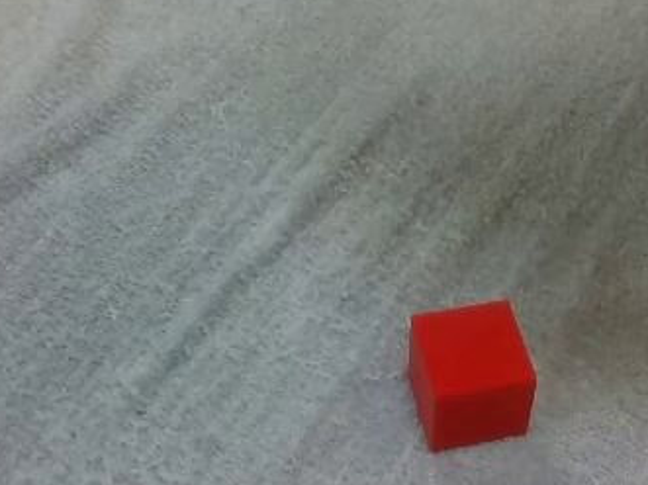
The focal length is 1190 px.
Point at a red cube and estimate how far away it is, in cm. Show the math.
Location: (472, 372)
Edges: (460, 310), (485, 441)
Size in the image = √((485 − 460)² + (441 − 310)²) = 133 px
Actual size ≈ 5.0 cm
Depth = focal length × actual size ÷ size in the image = 1190 × 5.0 ÷ 133 = 44.7 cm
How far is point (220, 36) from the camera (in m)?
0.606
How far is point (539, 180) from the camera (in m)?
0.546
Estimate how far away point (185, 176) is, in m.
0.532
